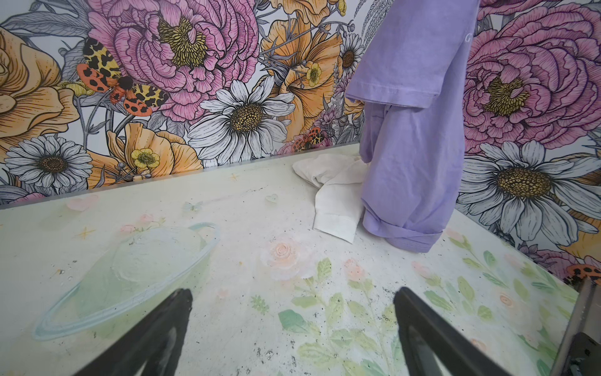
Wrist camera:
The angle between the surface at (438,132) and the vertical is 10°.
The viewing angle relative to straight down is 53°.
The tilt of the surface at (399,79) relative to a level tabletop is 87°.
